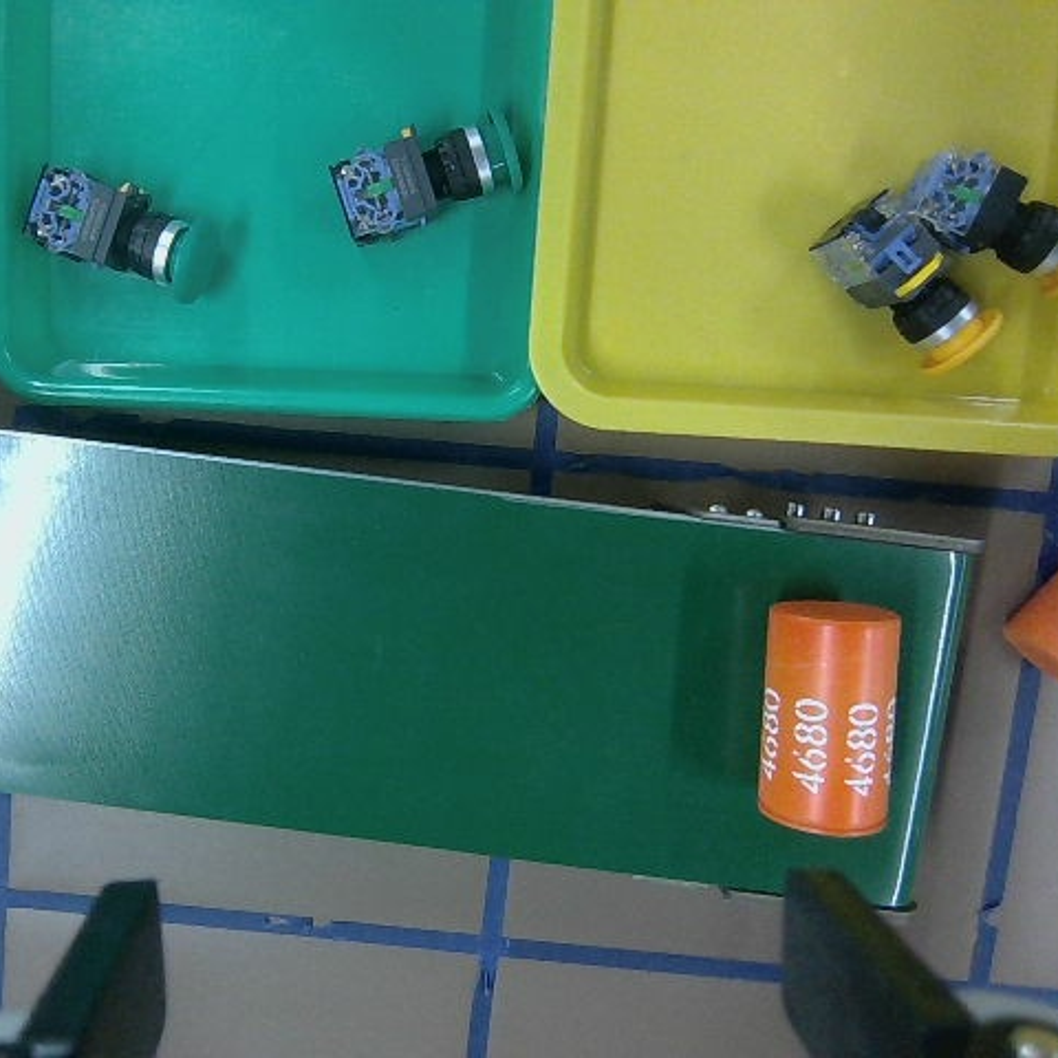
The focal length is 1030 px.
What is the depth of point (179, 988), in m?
0.512
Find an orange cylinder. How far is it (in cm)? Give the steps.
Position in the image: (834, 651)
Edge pixels: (821, 833), (836, 602)
Apparent size = √((836 − 821)² + (833 − 602)²) = 231 px
Actual size ≈ 8.9 cm
Distance from the camera = focal length × actual size ÷ apparent size = 1030 × 8.9 ÷ 231 = 39.7 cm
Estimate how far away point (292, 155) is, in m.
0.463
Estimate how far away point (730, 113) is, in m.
0.453
